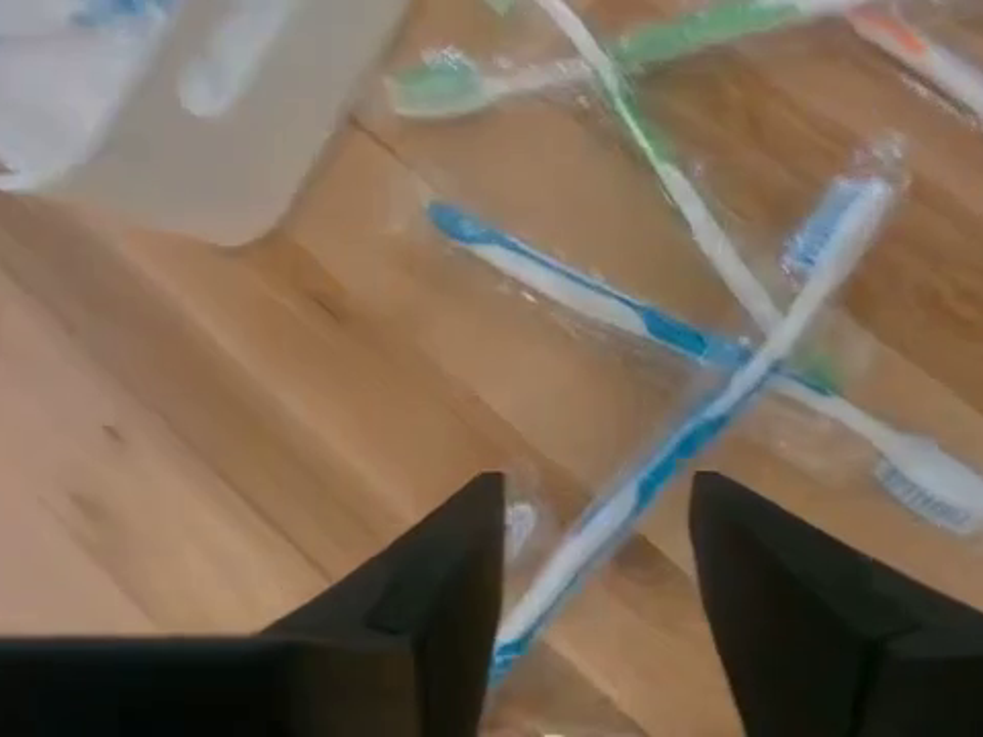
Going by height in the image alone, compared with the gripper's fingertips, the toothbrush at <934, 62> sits higher.
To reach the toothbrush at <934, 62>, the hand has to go right.
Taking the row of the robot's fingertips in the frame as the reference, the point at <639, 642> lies below it.
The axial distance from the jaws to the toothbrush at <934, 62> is 4.5 inches.
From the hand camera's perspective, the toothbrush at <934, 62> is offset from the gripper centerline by 3.0 inches up.
